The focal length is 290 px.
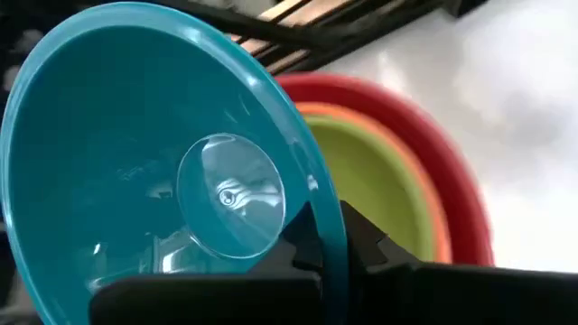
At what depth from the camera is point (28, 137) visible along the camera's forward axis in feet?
0.437

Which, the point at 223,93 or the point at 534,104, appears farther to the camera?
the point at 534,104

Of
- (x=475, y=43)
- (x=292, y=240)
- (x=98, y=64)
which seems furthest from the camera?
(x=475, y=43)

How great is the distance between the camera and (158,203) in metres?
0.168

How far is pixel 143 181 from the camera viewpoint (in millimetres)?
166

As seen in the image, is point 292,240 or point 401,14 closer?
point 292,240

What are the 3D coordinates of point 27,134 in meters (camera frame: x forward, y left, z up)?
(0.132, 0.120, 0.013)

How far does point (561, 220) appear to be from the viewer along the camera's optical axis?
0.245 meters

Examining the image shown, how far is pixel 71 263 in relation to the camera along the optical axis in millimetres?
150

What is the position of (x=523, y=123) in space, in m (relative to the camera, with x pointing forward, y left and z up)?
(0.298, -0.240, 0.042)

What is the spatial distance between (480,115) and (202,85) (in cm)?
31.5

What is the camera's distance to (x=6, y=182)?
13.4cm

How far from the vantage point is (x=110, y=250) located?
0.159 meters

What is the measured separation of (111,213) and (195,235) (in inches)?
1.86

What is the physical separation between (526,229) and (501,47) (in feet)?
0.747

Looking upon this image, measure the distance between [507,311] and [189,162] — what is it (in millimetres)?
154

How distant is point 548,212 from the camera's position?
25.2 centimetres

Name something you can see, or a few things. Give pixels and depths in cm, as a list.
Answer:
- teal bowl (163, 171): 16.7 cm
